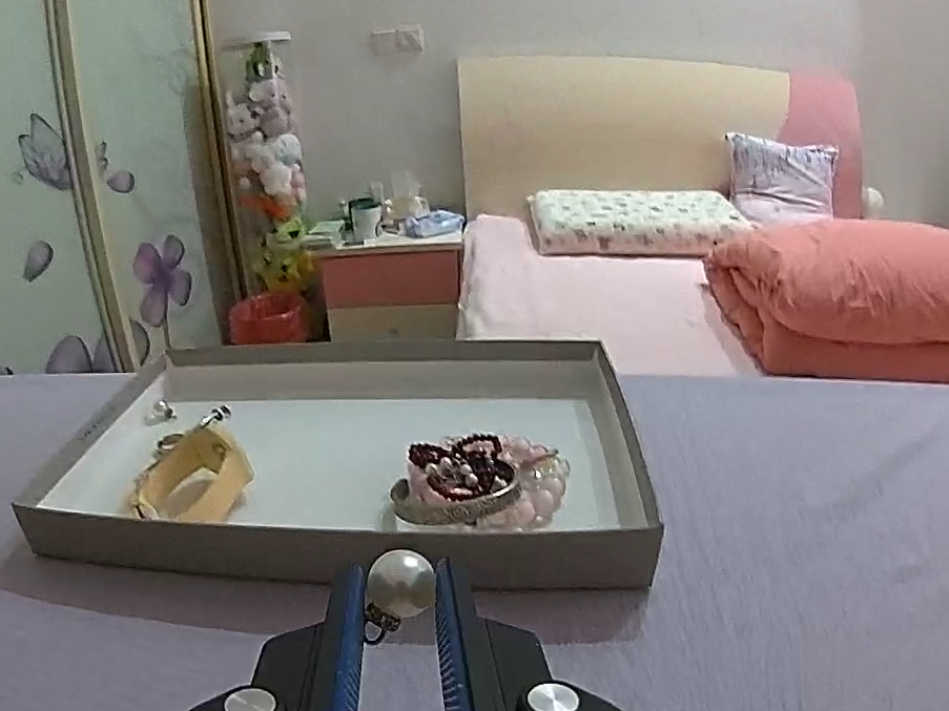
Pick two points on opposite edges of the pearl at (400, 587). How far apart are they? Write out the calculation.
Physical size: about 1.4 cm
Edges: (400, 549), (400, 618)
Size in pixels = 618 - 549 = 69 px
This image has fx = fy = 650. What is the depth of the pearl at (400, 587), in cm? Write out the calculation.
Depth = focal length * physical size / size in pixels = 650 * 1.4 / 69 = 13.2 cm
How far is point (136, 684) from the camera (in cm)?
24.2
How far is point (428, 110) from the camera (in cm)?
206.8
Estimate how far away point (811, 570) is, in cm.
26.1
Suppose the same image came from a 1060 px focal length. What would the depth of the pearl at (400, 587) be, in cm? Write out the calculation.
Depth = focal length * physical size / size in pixels = 1060 * 1.4 / 69 = 21.5 cm
